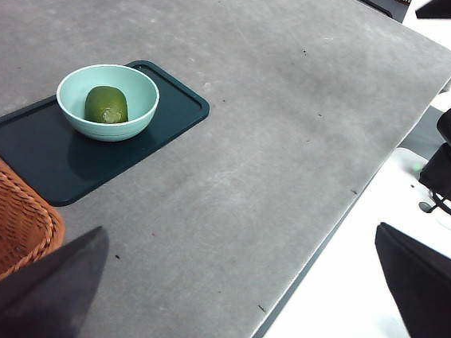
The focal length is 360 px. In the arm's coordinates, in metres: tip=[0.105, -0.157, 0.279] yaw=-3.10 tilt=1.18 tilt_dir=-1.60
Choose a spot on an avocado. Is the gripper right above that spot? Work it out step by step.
Avocado: pixel (106, 104)
Going straight down, the gripper lands: below the image
Error right in the image ≈ -0.146 m
Error up in the image ≈ 0.308 m
Image right, in the arm's axes = (cos(yaw), sin(yaw)) = (cos(-3.10), sin(-3.10)) = (-0.999, -0.042)
Image up, in the arm's axes = (-sin(yaw), cos(yaw)) = (0.042, -0.999)
Move = error right * image right + error up * image up = -0.146 * (-0.999, -0.042) + 0.308 * (0.042, -0.999) = (0.159, -0.302) m
New position = tip + move = (0.105, -0.157) + (0.159, -0.302) = (0.264, -0.459) m
Length of the move = sqrt(0.159^2 + (-0.302)^2) = 0.341 m
Lined up (within 0.02 m)? 0.341 >= 0.02, so no
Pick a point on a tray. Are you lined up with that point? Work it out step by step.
Tray: pixel (47, 156)
Going straight down, the gripper lands: below the image
Error right in the image ≈ -0.202 m
Error up in the image ≈ 0.246 m
Image right, in the arm's axes = (cos(yaw), sin(yaw)) = (cos(-3.10), sin(-3.10)) = (-0.999, -0.042)
Image up, in the arm's axes = (-sin(yaw), cos(yaw)) = (0.042, -0.999)
Move = error right * image right + error up * image up = -0.202 * (-0.999, -0.042) + 0.246 * (0.042, -0.999) = (0.212, -0.237) m
New position = tip + move = (0.105, -0.157) + (0.212, -0.237) = (0.317, -0.394) m
Length of the move = sqrt(0.212^2 + (-0.237)^2) = 0.318 m
Lined up (within 0.02 m)? 0.318 >= 0.02, so no
